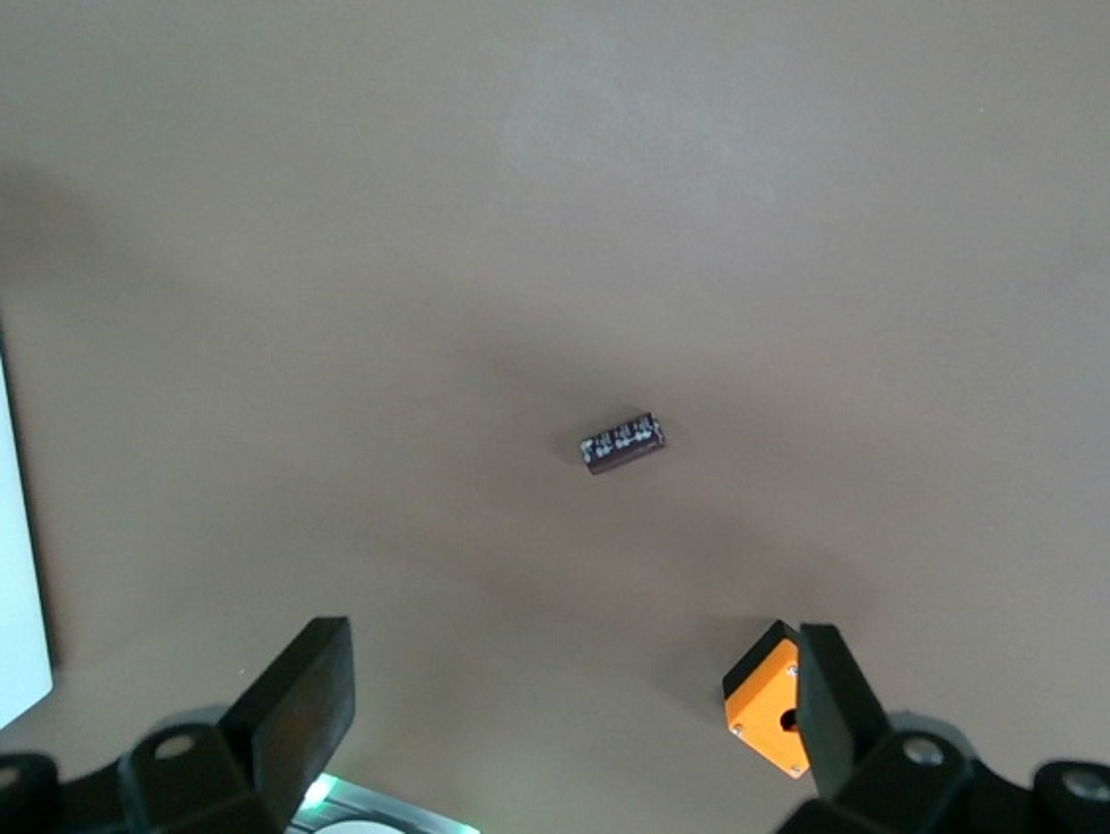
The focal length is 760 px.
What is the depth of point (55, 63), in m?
0.571
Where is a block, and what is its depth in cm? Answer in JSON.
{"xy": [624, 442], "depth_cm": 58.4}
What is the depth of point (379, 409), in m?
0.613
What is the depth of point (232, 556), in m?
0.642
